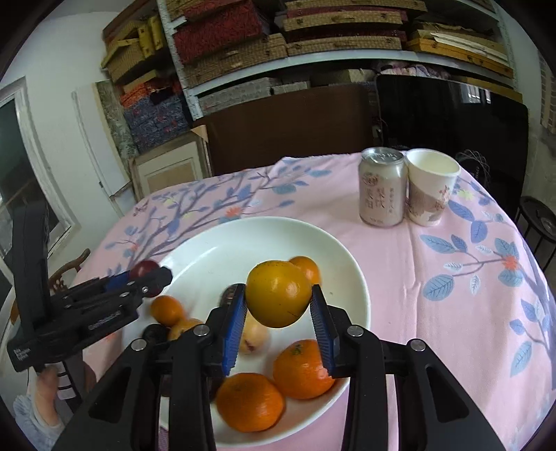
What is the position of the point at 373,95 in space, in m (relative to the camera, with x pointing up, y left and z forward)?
(0.631, -0.416, 0.733)

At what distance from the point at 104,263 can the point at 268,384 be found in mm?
445

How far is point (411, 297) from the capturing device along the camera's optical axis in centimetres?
17.3

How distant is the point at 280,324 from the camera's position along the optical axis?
110 mm

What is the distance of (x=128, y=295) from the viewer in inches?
4.70

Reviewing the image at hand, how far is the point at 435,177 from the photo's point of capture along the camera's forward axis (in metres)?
0.181

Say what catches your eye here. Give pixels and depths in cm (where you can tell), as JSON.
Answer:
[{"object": "pink tablecloth", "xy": [433, 277], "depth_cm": 17.6}, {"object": "pale yellowish fruit", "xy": [255, 336], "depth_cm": 15.4}, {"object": "paper cup", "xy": [431, 187], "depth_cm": 19.3}, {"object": "yellow-orange citrus fruit", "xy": [278, 298], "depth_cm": 10.4}, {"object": "drink can", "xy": [382, 187], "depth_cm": 22.1}, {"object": "plum", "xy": [145, 269]}]

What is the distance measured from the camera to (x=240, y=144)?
1.003 meters

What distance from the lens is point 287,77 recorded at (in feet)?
2.891

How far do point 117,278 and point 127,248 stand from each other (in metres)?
0.267

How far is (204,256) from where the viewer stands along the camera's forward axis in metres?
0.274

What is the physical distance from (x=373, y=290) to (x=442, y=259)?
93 millimetres

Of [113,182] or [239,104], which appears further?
[113,182]

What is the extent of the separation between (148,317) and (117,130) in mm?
1512

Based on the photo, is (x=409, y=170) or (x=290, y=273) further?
(x=409, y=170)

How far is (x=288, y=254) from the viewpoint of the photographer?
0.808 ft

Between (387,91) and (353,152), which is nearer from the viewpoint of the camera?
(387,91)

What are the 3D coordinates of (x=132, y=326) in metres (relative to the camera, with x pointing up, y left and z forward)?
(-0.102, 0.167, 0.185)
